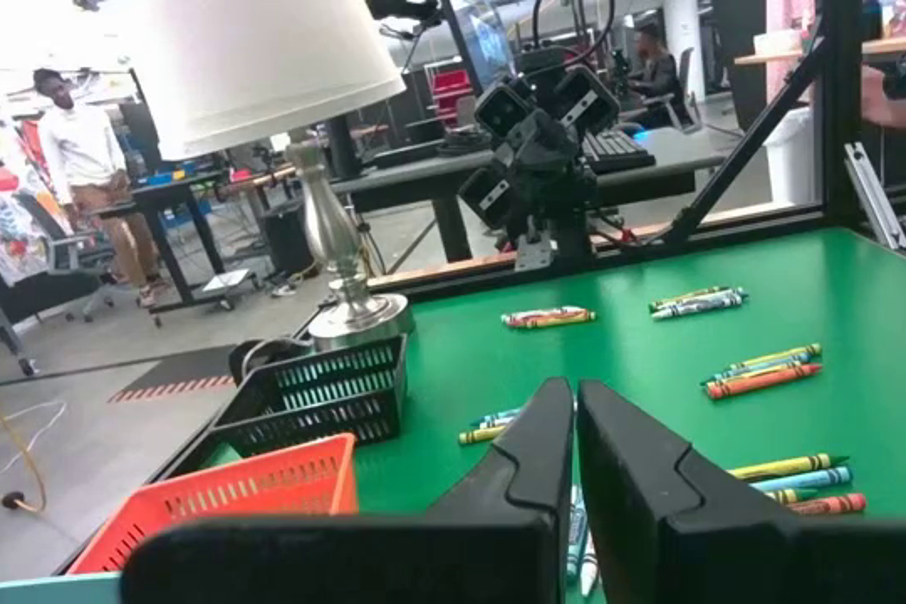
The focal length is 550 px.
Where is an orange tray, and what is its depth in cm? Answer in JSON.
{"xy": [294, 480], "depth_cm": 37.4}
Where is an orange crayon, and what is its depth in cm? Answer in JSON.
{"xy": [764, 380], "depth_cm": 42.4}
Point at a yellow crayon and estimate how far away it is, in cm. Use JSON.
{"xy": [477, 437], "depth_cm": 43.8}
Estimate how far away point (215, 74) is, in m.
0.472
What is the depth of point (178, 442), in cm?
242.1
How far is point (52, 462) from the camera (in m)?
2.476
